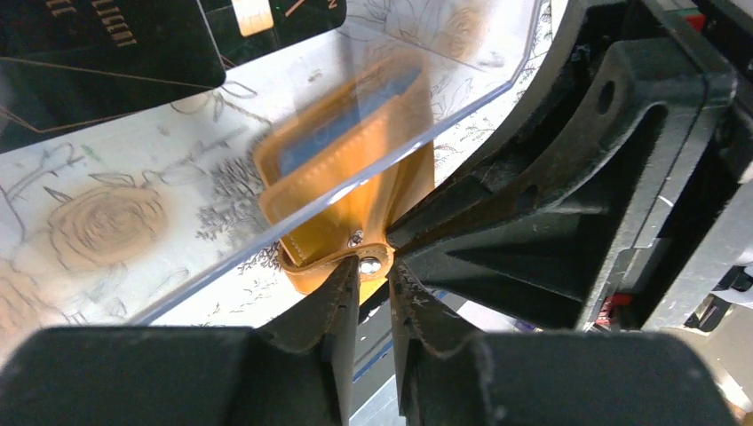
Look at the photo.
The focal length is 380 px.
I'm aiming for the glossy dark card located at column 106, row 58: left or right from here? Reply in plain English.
To line up with the glossy dark card located at column 106, row 58, the gripper must shift left.
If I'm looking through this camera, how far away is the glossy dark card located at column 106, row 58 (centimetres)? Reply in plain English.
The z-distance from the camera to the glossy dark card located at column 106, row 58 is 7.0cm.
